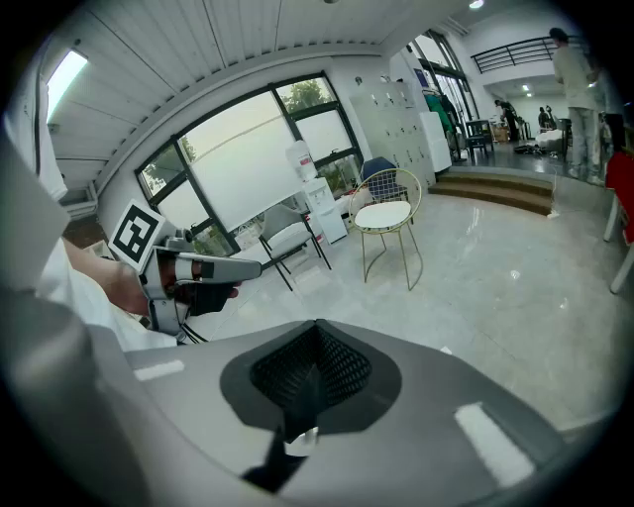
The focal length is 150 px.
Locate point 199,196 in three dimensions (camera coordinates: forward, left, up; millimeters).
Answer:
(1824, 1785, 781)

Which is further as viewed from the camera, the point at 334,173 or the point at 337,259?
the point at 334,173

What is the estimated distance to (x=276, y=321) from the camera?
3.958ft

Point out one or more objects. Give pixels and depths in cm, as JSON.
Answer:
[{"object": "cushion", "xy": [381, 216], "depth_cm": 97.4}]

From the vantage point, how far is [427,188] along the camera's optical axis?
1.980 metres

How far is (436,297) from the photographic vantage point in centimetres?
76.9

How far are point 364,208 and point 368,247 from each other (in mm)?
545

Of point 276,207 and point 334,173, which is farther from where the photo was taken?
point 334,173

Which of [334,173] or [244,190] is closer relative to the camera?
[244,190]

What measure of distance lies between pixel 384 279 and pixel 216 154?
2.668m

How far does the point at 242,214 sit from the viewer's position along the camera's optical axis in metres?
2.124

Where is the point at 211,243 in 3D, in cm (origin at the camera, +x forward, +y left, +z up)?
(210.6, 172.7, 8.8)

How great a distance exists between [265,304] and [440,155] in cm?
330.0

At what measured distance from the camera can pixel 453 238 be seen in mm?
1070

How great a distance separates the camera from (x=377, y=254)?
54.36 inches

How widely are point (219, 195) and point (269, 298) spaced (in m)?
1.705

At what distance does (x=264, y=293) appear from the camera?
1.646 metres

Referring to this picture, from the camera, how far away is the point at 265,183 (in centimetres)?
205.6
